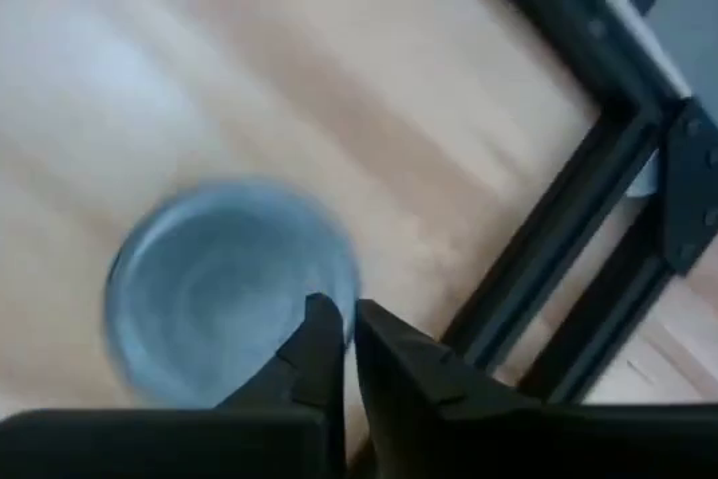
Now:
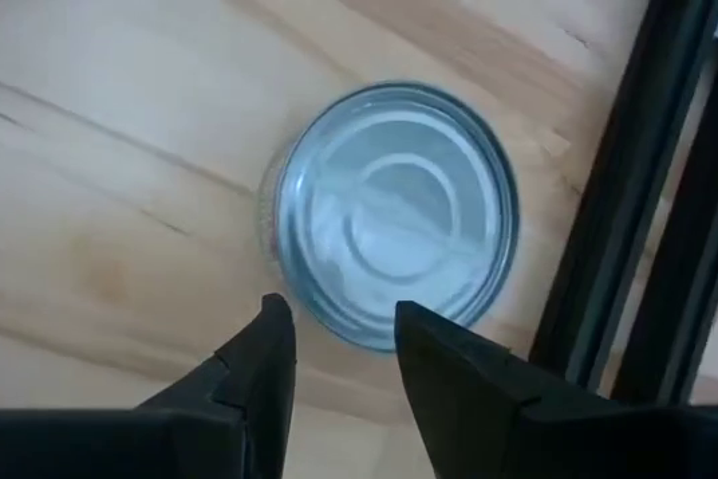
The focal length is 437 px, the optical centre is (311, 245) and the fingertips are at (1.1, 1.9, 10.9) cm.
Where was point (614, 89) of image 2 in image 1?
[525, 215]
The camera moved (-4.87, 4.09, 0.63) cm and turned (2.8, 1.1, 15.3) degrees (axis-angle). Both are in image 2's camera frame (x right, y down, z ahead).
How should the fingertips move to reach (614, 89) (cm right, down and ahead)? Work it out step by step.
Same point in image 1: (525, 215)
Lens distortion: small
With the camera's turn undone = (525, 215) rotated by (-2.8, -1.1, -15.3) degrees = (501, 183)
Disparity in x = 501 - 614 = -113 px
Pixels from centre = 501 - 311 = 190 px
Depth = (focal length * move right - pixels from centre * move ahead) / disparity = (437 * (-4.87) - 190 * 0.63) / (-113) = (-2128.19 - 119.7) / (-113) = -2247.89 / (-113) = 19.9 cm
Right of the camera ≈ 14.0 cm
Down from the camera ≈ -7.2 cm
From the fingertips = (right, down, depth) - fingertips = (14.0, -7.2, 19.9) - (1.1, 1.9, 10.9) = (12.9, -9.1, 9.0) cm
Between the fingers? no
